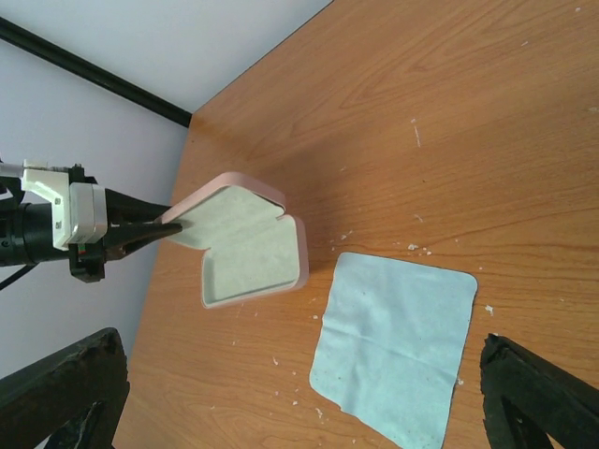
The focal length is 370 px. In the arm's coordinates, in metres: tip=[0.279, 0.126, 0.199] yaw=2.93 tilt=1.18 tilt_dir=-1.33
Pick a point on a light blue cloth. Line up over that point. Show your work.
Light blue cloth: pixel (396, 320)
Going straight down, the gripper lands at: (548, 388)
Gap right in the image: about -0.095 m
Gap up in the image: about 0.056 m
Image right, in the arm's axes = (cos(yaw), sin(yaw)) = (cos(2.93), sin(2.93)) = (-0.978, 0.210)
Image up, in the arm's axes = (-sin(yaw), cos(yaw)) = (-0.210, -0.978)
Move = gap right * image right + gap up * image up = -0.095 * (-0.978, 0.210) + 0.056 * (-0.210, -0.978) = (0.081, -0.075) m
New position = tip + move = (0.279, 0.126) + (0.081, -0.075) = (0.360, 0.051) m
Distance to move = sqrt(0.081^2 + (-0.075)^2) = 0.110 m
Lined up before the move (within 0.02 m)? 0.110 >= 0.02, so no
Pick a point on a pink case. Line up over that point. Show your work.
Pink case: pixel (223, 219)
Going straight down, the gripper lands at: (548, 388)
Gap right in the image: about -0.219 m
Gap up in the image: about 0.165 m
Image right, in the arm's axes = (cos(yaw), sin(yaw)) = (cos(2.93), sin(2.93)) = (-0.978, 0.210)
Image up, in the arm's axes = (-sin(yaw), cos(yaw)) = (-0.210, -0.978)
Move = gap right * image right + gap up * image up = -0.219 * (-0.978, 0.210) + 0.165 * (-0.210, -0.978) = (0.180, -0.207) m
New position = tip + move = (0.279, 0.126) + (0.180, -0.207) = (0.459, -0.081) m
Distance to move = sqrt(0.180^2 + (-0.207)^2) = 0.274 m
Lined up before the move (within 0.02 m)? 0.274 >= 0.02, so no
